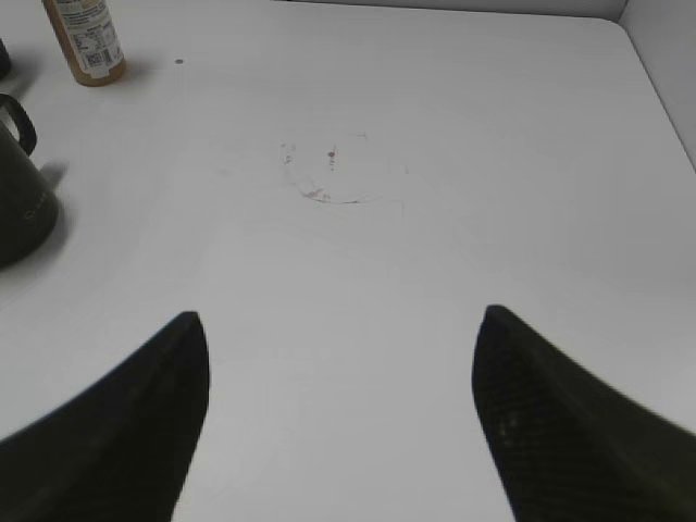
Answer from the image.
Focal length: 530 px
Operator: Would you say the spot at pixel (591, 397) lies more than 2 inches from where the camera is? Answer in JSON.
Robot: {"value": true}
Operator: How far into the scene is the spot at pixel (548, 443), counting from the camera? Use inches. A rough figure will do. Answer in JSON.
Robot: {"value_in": 3}
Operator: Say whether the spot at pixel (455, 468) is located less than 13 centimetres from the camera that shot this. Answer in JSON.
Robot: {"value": false}
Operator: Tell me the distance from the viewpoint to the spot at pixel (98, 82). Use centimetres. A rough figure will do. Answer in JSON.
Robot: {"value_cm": 52}
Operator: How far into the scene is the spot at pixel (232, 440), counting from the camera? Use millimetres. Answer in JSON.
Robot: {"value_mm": 310}
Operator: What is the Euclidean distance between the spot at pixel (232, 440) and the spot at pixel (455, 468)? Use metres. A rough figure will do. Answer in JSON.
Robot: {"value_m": 0.13}
